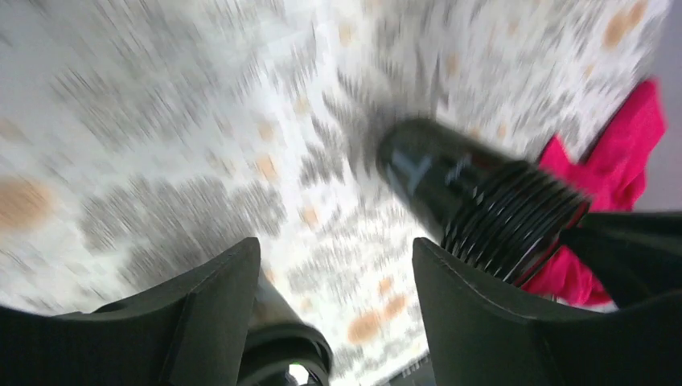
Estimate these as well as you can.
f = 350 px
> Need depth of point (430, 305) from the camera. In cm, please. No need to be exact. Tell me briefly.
The depth of point (430, 305) is 12 cm.
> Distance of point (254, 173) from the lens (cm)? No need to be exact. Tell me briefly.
From where the picture was taken, point (254, 173) is about 25 cm away.
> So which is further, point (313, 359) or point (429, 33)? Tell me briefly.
Of the two, point (313, 359) and point (429, 33), the farther is point (429, 33).
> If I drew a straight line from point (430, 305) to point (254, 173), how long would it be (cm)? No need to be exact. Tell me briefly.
The distance separating point (430, 305) and point (254, 173) is roughly 17 cm.
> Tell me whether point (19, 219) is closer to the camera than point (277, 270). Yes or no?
yes
